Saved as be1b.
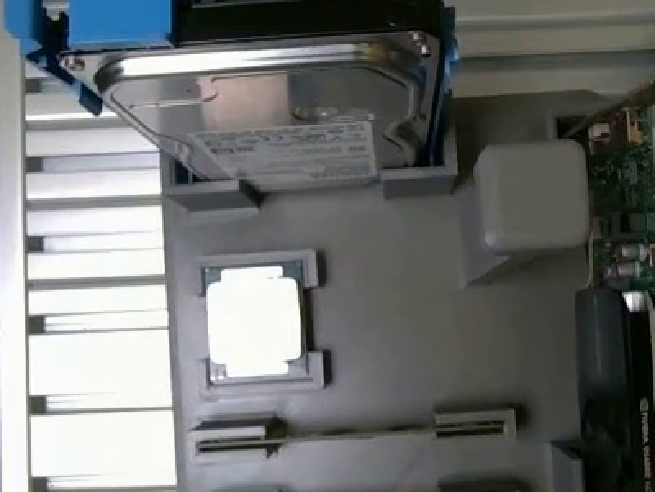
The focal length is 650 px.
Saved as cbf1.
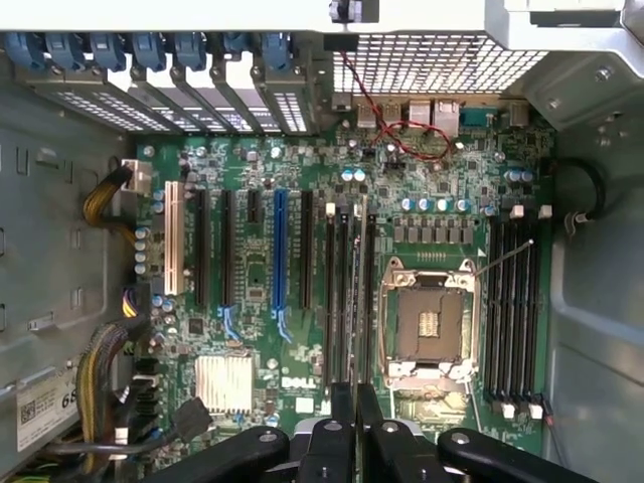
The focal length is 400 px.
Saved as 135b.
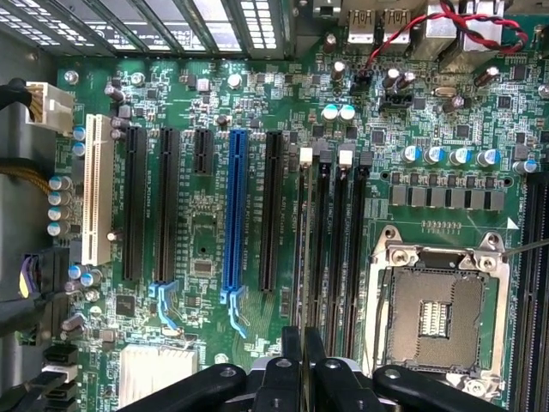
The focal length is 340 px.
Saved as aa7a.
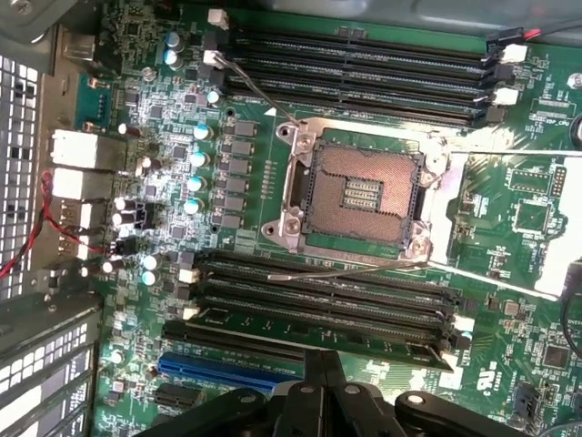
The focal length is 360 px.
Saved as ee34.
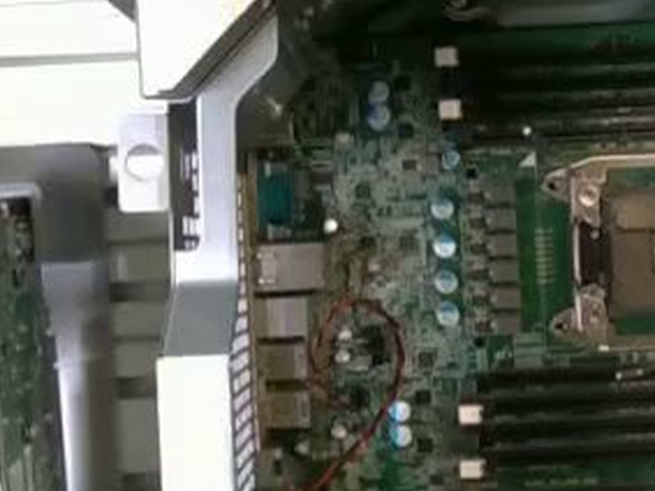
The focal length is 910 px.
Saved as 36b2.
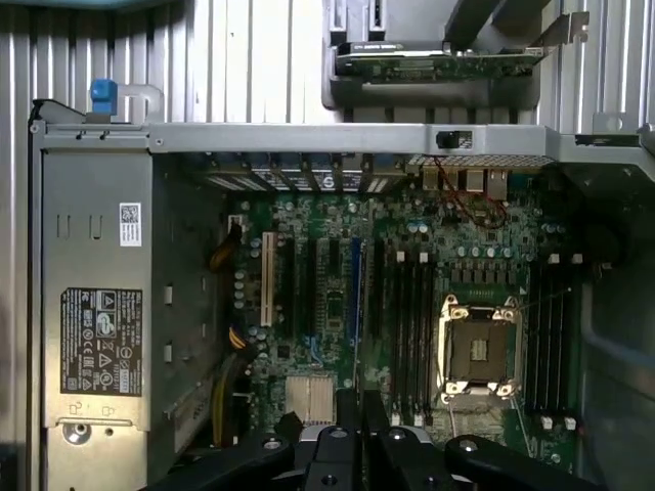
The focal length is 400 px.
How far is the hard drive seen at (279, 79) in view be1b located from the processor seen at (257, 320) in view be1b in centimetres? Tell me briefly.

About 14.1 centimeters apart.

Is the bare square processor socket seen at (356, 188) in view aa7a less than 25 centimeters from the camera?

yes

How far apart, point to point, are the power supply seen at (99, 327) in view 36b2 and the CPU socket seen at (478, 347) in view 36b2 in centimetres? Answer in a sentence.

They're about 31.2 centimeters apart.

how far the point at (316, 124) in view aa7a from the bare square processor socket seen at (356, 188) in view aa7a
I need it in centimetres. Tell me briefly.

Roughly 4.2 centimeters in a straight line.

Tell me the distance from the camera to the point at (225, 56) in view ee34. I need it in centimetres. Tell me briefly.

22.9 centimeters, roughly.

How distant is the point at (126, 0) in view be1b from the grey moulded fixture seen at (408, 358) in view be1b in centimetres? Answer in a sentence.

My estimate is 19.5 centimeters.

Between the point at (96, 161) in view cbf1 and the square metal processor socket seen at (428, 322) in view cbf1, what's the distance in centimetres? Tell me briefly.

Around 26.9 centimeters.

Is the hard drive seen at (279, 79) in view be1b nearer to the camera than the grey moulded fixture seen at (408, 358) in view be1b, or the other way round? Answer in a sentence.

It looks like the hard drive is nearer.

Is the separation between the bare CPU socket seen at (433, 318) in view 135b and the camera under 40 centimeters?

yes

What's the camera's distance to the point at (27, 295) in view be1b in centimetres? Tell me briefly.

33.7 centimeters or so.

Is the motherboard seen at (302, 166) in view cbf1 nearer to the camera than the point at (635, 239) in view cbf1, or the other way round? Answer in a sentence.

The point at (635, 239) in view cbf1 is closer to the camera.

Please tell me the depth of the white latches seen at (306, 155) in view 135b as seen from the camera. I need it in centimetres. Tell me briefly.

Maybe 17.7 centimeters.

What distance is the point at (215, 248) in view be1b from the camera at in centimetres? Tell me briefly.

About 31.9 centimeters from the camera.

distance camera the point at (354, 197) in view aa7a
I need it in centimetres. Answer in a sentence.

The camera is 20.0 centimeters from the point at (354, 197) in view aa7a.

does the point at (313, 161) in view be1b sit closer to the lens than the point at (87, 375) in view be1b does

yes

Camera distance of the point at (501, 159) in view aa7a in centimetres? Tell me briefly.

Maybe 19.2 centimeters.

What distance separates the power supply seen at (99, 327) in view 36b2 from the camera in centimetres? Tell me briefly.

Roughly 23.8 centimeters.

